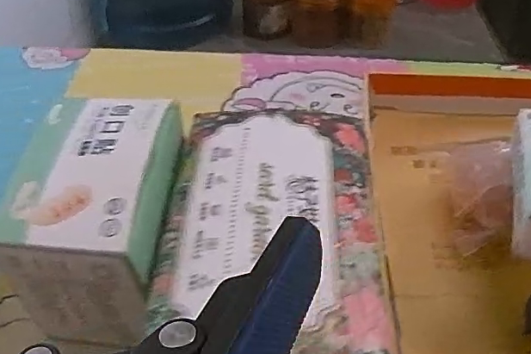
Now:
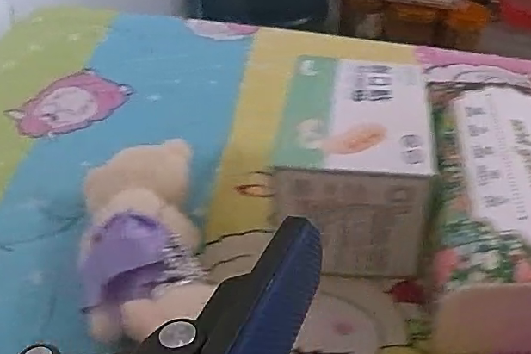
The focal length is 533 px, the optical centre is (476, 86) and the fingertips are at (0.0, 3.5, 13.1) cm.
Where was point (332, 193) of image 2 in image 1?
[41, 268]
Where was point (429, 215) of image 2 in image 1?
[142, 293]
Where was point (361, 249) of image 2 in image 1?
[102, 322]
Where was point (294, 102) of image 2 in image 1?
[27, 160]
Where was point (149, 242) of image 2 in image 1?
out of view
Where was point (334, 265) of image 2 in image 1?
[91, 335]
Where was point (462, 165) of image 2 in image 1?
[182, 230]
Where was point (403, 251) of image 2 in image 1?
[138, 326]
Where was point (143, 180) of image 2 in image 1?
out of view
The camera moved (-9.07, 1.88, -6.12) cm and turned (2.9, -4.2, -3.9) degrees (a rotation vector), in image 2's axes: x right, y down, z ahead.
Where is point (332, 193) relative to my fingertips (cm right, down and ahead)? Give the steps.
Match in image 1: (41, 268)
Lens distortion: too large to triangulate
Depth by eye: about 20.1 cm
Right of the camera: about -5.6 cm
Down from the camera: about 4.2 cm
Offset = (right, down, depth) - fingertips = (-5.6, 4.2, 20.1) - (0.0, 3.5, 13.1) = (-5.6, 0.7, 7.0) cm
Would the fingertips close on that exact spot? no
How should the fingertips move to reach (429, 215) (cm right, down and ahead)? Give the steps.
Match in image 1: (142, 293)
Lens distortion: too large to triangulate
Depth by eye: about 21.6 cm
Right of the camera = (x - centre x) * depth / focal length = (429 - 476) * 21.6 / 533 = -1.9 cm
Down from the camera = (y - centre y) * depth / focal length = (215 - 86) * 21.6 / 533 = 5.2 cm
Offset = (right, down, depth) - fingertips = (-1.9, 5.2, 21.6) - (0.0, 3.5, 13.1) = (-1.9, 1.7, 8.5) cm
Would the fingertips close on that exact spot? no
